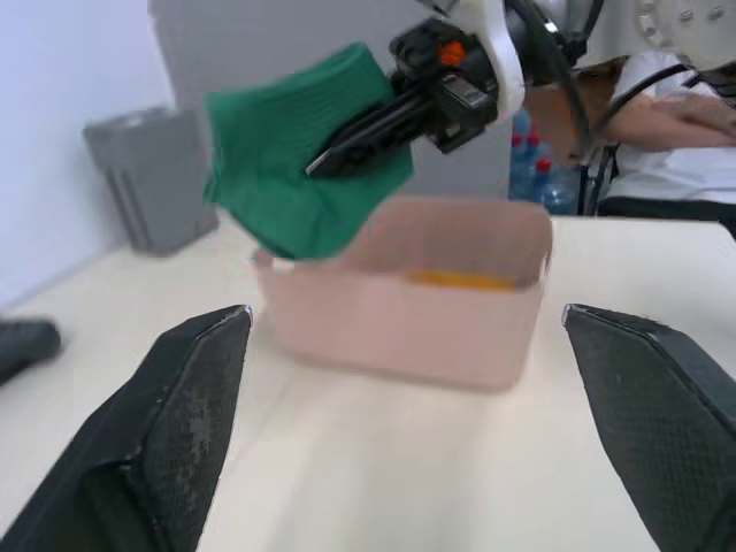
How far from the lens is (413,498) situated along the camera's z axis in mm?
283

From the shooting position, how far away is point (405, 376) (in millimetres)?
372

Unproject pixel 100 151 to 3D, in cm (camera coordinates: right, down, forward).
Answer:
(-34.0, -15.6, 57.9)

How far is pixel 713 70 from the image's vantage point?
0.762 ft

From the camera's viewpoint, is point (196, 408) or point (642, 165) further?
point (642, 165)

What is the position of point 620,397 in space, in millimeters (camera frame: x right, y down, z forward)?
(45, 22, 80)

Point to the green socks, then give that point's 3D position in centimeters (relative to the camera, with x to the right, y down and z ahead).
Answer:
(305,160), at (-3.2, -5.9, 23.7)

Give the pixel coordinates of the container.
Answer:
(403, 340)

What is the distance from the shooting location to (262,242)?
249mm

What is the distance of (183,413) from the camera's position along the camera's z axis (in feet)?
0.213

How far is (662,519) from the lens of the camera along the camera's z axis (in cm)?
6.9

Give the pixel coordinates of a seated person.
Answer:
[679, 128]

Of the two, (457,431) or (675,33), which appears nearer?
(675,33)

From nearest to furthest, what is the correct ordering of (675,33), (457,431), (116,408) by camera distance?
(116,408) → (675,33) → (457,431)

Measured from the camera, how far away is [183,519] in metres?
0.064

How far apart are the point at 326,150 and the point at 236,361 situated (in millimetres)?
169

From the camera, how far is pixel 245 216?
23.9cm

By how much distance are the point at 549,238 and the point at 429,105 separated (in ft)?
0.602

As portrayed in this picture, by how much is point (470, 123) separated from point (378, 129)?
0.046m

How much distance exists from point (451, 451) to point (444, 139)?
204 mm
